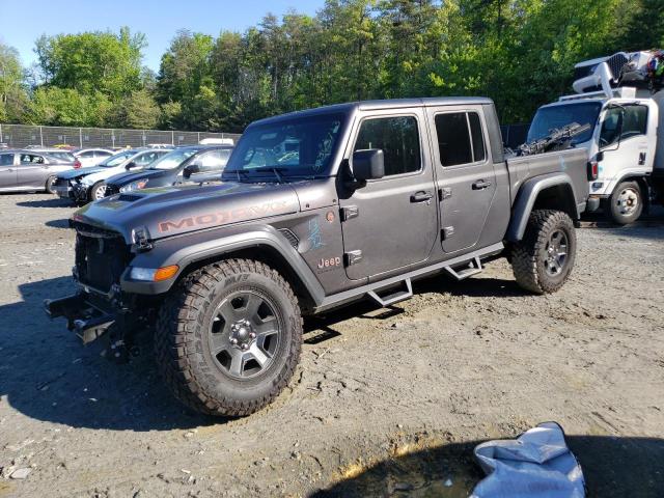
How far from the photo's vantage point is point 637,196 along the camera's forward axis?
1015cm

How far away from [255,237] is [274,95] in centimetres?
7292

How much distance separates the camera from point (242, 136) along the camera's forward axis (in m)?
4.87

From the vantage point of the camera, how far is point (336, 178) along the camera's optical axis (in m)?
3.77

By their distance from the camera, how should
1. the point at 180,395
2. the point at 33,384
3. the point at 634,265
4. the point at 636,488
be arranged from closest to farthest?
1. the point at 636,488
2. the point at 180,395
3. the point at 33,384
4. the point at 634,265

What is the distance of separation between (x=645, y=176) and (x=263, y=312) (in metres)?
9.86

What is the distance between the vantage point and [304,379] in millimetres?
3785

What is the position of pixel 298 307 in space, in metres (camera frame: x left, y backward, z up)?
(0.23, -3.50, -0.41)

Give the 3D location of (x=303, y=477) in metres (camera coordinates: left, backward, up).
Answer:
(0.15, -2.66, -1.20)

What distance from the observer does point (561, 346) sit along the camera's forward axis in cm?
421

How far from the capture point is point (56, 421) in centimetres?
330

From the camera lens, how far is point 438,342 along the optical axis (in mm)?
4355

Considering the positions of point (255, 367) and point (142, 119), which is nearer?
point (255, 367)

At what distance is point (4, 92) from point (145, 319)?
9048cm

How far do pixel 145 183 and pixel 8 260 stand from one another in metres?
3.33

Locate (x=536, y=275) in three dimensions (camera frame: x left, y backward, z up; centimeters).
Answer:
(-214, -528, -28)

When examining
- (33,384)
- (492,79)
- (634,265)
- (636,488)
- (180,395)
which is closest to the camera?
(636,488)

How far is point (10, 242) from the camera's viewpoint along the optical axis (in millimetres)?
9164

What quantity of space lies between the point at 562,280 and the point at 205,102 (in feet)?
242

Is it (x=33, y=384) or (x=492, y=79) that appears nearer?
(x=33, y=384)

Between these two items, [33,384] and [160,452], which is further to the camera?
[33,384]

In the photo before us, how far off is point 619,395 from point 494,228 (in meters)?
2.01

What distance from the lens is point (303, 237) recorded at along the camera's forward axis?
3.58 meters
